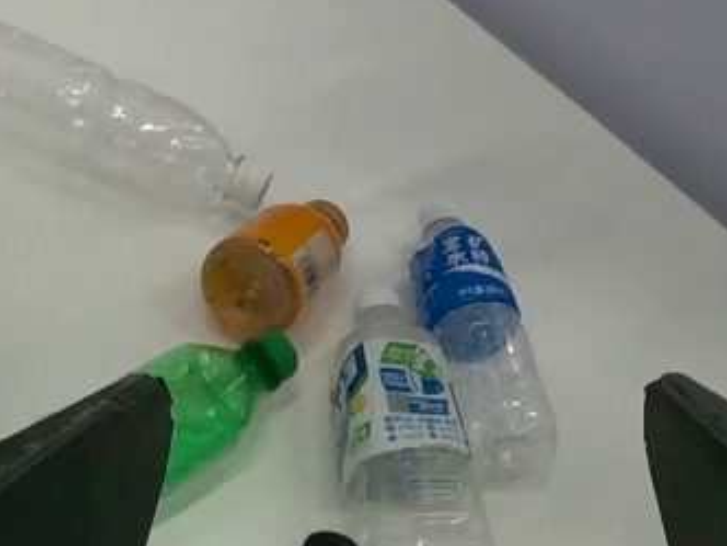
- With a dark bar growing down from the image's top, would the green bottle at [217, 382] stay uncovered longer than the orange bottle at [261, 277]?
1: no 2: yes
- 2
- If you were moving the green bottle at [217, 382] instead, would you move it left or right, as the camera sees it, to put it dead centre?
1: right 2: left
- 1
